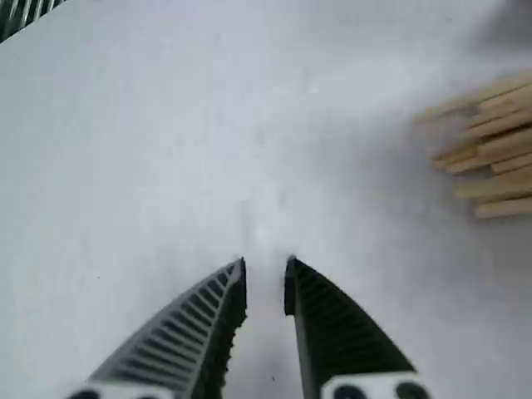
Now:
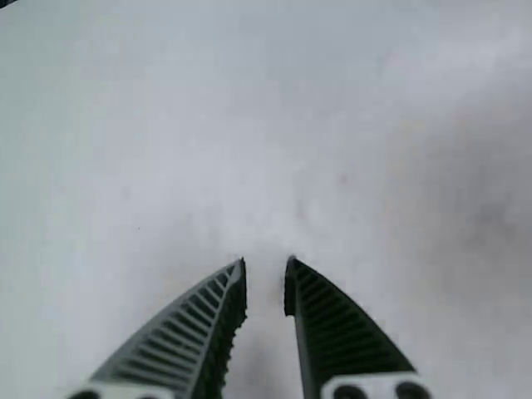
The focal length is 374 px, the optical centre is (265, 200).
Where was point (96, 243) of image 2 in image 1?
[62, 300]
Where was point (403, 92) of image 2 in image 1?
[330, 113]
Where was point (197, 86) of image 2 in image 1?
[145, 132]
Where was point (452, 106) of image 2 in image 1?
[374, 121]
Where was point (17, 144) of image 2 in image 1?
out of view
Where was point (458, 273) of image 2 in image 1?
[397, 277]
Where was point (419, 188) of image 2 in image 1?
[353, 201]
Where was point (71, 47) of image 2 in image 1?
[25, 110]
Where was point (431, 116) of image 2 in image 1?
[357, 132]
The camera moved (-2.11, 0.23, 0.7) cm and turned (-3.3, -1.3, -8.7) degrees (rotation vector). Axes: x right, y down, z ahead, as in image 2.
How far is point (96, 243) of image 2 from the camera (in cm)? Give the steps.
Same point in image 1: (62, 300)
Lens distortion: small
Without the rotation = (62, 300) rotated by (3.3, 1.3, 8.7) degrees = (64, 246)
Parallax in x = 64 - 96 = -32 px
Pixels from centre = 64 - 265 = -201 px
Depth = (focal length · move right - pixels from centre · move ahead) / parallax = (374 · (-2.11) - (-201) · 0.7) / (-32) = (-789.14 - (-140.7)) / (-32) = -648.44 / (-32) = 20.3 cm
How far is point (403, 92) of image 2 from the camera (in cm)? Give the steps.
Same point in image 1: (330, 113)
Lens distortion: small
Without the rotation = (330, 113) rotated by (3.3, 1.3, 8.7) degrees = (354, 101)
Parallax in x = 354 - 403 = -49 px
Pixels from centre = 354 - 265 = 89 px
Depth = (focal length · move right - pixels from centre · move ahead) / parallax = (374 · (-2.11) - 89 · 0.7) / (-49) = (-789.14 - 62.3) / (-49) = -851.44 / (-49) = 17.4 cm
